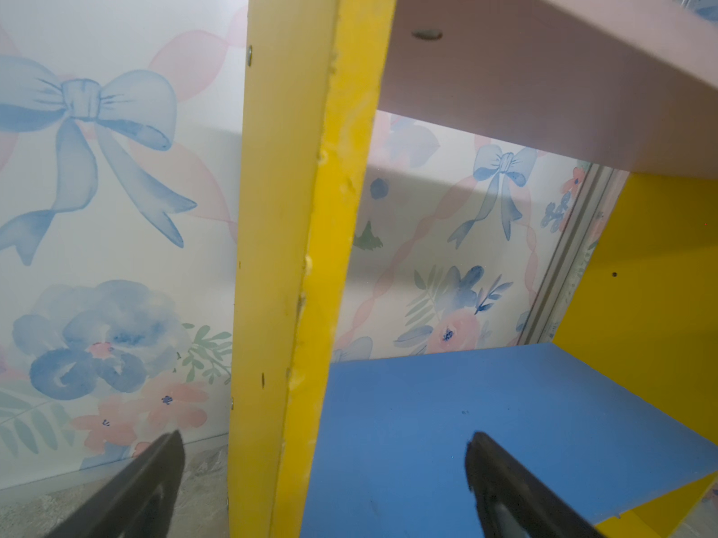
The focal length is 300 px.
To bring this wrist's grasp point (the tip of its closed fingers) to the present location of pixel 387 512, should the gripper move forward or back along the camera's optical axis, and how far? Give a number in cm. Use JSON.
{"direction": "forward", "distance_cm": 12.3}

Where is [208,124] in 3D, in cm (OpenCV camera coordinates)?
(-15.3, -13.6, 29.0)

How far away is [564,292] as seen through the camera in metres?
0.700

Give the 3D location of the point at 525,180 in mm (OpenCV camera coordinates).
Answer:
(285, -145, 569)

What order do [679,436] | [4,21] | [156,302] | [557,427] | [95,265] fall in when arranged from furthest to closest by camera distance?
1. [679,436]
2. [557,427]
3. [156,302]
4. [95,265]
5. [4,21]

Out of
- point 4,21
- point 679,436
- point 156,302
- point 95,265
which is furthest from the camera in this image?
point 679,436

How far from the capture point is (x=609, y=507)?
262mm

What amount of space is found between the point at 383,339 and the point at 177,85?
1.412 feet

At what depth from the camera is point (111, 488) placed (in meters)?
0.062

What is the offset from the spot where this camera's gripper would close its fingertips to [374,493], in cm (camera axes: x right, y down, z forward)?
(2.3, 10.5, 13.3)

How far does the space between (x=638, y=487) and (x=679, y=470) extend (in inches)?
2.79

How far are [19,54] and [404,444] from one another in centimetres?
43.2

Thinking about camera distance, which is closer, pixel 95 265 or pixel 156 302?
pixel 95 265

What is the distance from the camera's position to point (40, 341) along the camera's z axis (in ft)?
0.869

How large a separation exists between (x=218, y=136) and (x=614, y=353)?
0.571 metres

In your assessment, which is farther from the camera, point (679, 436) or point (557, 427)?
point (679, 436)

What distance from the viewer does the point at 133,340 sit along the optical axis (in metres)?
0.311

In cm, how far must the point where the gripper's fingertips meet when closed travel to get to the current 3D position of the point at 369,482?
17.4

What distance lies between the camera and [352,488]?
224 mm

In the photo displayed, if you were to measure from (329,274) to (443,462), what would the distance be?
25.7cm

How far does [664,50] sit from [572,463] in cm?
31.7

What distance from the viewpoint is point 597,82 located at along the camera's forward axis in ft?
0.415

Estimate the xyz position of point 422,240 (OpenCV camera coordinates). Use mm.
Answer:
(97, -41, 496)

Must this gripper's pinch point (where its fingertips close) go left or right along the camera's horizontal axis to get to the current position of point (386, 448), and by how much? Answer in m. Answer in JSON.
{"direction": "right", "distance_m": 0.034}

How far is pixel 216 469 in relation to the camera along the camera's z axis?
348 mm

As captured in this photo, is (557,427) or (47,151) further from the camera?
(557,427)

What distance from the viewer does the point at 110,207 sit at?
0.265 m
